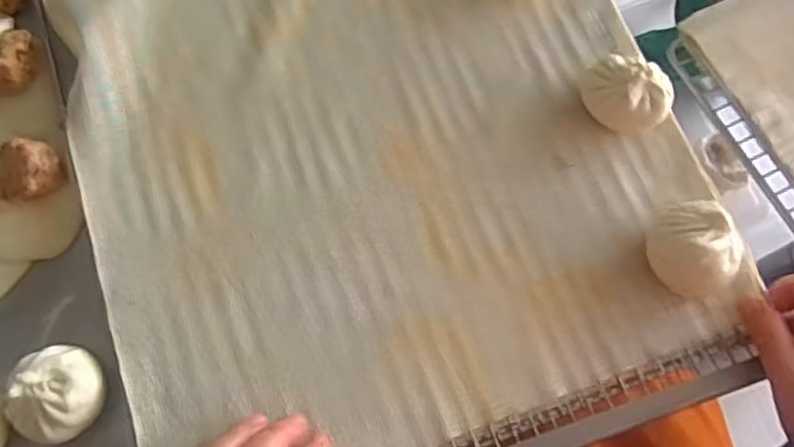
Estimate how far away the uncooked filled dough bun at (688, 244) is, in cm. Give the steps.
Edges: (699, 200), (699, 300)
Real span ≈ 6.2 cm
Span in the image = 300 - 200 = 100 px
Focal length ≈ 740 px
Distance from the camera = focal length × real span / span in the image = 740 × 6.2 / 100 = 45.9 cm
